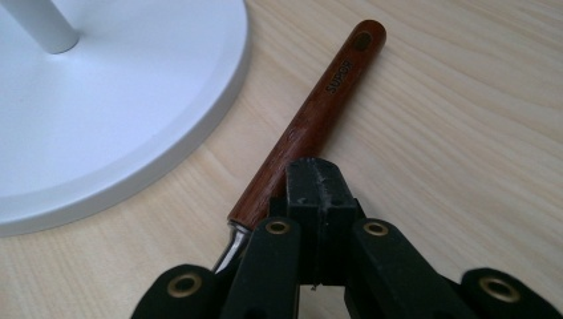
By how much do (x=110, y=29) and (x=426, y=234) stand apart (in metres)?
0.19

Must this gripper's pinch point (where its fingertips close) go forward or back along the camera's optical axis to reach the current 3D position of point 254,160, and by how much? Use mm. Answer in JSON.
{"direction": "forward", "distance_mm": 19}

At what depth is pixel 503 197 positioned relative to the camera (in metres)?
0.12

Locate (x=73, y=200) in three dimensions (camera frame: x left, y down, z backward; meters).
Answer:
(0.082, 0.016, -0.113)

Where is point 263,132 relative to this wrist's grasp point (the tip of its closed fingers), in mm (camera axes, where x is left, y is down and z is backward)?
(17, -19, -26)

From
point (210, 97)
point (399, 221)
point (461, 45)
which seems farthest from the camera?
point (461, 45)

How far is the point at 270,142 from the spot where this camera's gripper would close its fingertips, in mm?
31

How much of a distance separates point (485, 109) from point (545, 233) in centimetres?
5.9

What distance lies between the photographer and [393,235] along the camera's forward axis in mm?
67

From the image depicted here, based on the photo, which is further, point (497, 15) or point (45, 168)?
point (497, 15)

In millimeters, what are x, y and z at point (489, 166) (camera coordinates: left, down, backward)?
(-90, 3, -124)

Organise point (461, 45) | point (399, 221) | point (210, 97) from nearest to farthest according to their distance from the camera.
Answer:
point (399, 221) < point (210, 97) < point (461, 45)

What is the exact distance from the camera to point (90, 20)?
0.559 ft

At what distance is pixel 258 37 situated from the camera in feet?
0.56

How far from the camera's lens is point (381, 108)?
142 mm

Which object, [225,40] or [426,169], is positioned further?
[225,40]

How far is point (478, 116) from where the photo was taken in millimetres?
136

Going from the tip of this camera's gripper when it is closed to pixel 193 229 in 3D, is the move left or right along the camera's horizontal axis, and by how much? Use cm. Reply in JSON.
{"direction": "left", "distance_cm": 4.5}

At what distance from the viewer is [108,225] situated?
0.12 metres

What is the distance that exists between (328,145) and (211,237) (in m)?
0.07

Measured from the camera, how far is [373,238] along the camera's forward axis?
66 millimetres

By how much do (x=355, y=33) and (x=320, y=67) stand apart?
0.03m

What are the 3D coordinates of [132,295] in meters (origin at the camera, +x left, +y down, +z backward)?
(0.055, 0.051, -0.107)

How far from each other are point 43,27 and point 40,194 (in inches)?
3.54

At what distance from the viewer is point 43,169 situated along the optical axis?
12.4 centimetres

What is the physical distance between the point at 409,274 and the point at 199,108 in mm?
109
